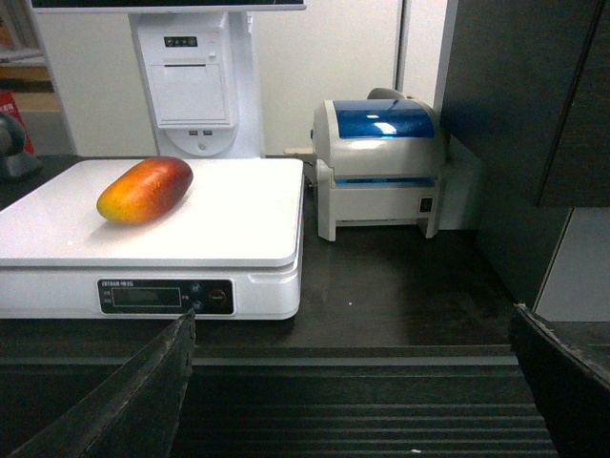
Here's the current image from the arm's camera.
Using depth, how far is the mango at (143,190) from the spot at (533,281)?

~16.3 inches

Depth estimate for the mango at (143,190), please.

~15.5 inches

The spot at (26,360) is how far from the camera?

~15.1 inches

